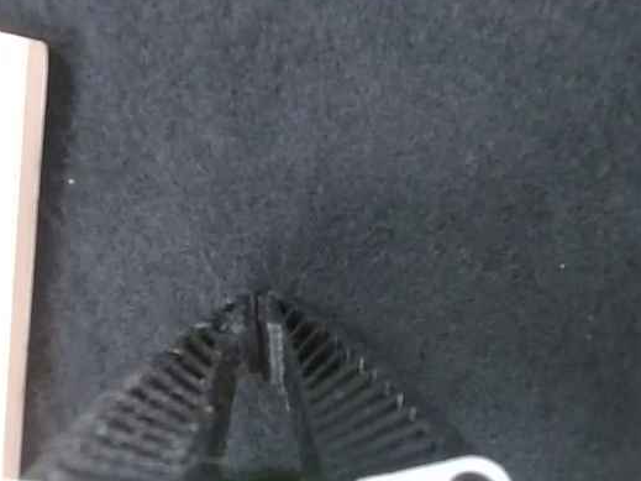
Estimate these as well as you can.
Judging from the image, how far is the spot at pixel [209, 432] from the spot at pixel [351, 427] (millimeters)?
23 mm

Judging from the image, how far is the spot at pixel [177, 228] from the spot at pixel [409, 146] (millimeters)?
51 mm

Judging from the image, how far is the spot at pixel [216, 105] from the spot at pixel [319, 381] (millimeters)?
57 mm

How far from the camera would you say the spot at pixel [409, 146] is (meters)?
0.114 m

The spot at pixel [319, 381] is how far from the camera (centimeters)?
10.1 cm

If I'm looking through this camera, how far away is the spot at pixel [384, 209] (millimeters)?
117 mm

